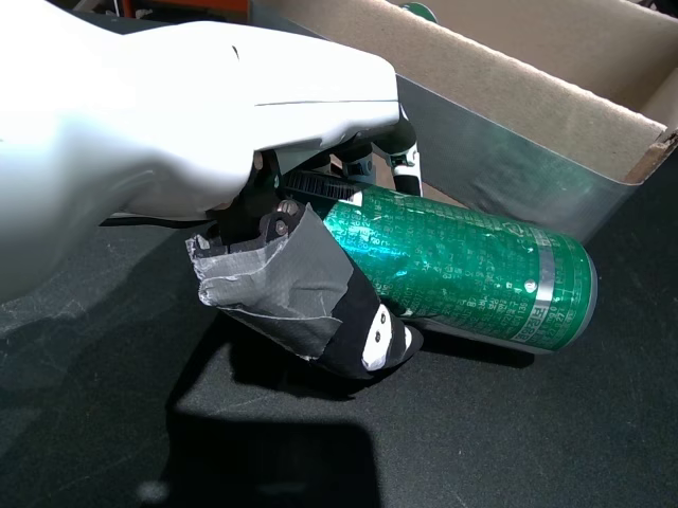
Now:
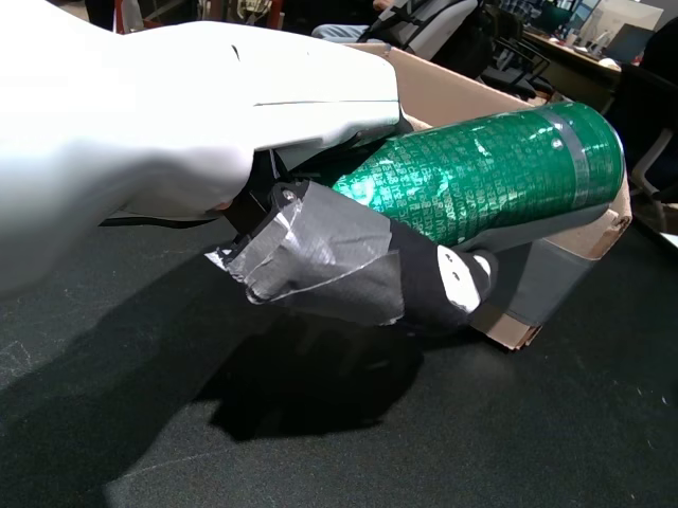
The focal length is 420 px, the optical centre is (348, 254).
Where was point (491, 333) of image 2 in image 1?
hidden
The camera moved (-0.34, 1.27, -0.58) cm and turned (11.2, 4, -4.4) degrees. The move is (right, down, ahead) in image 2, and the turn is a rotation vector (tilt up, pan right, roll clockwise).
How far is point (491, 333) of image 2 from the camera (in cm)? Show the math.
Match in image 1: hidden, so can't triangulate
Depth by eye ~ 25.4 cm
